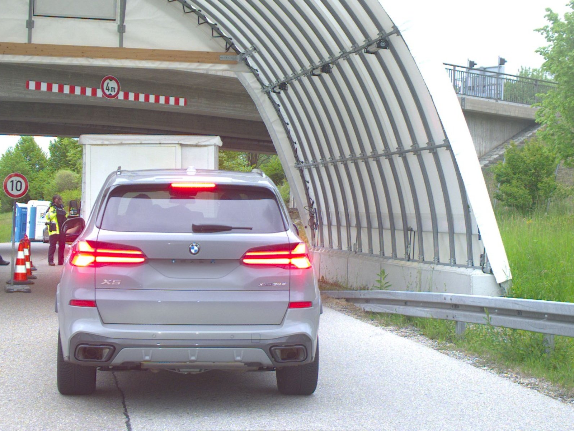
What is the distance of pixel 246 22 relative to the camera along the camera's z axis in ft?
81.9

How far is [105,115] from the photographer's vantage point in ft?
147

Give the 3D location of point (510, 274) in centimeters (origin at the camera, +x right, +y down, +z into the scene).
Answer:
(309, 80, 1707)

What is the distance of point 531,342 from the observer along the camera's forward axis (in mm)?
12057

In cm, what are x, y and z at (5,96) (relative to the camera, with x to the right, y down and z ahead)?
(-851, -358, 3697)

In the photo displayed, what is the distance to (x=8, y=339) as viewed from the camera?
515 inches

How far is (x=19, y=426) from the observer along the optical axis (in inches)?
320

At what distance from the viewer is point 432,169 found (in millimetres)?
19202

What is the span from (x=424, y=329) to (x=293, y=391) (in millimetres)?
6161

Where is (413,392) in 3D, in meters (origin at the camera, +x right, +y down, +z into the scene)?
(1.02, 1.42, 9.95)

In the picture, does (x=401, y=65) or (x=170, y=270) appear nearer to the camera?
(x=170, y=270)

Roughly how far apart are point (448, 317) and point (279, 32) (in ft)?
34.5

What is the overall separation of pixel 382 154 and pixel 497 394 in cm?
1194

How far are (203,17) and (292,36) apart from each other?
399 cm

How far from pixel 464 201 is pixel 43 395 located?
10206 mm

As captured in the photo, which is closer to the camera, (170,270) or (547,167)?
(170,270)

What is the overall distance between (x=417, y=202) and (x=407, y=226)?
90 cm

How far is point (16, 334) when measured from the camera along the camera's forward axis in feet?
44.3

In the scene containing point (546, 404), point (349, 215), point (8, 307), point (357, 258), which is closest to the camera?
point (546, 404)

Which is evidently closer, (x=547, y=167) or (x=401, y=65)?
(x=401, y=65)

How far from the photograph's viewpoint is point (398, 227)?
21.7 m

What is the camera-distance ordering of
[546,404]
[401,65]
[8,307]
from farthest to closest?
[401,65], [8,307], [546,404]

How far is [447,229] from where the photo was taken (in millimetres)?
19160
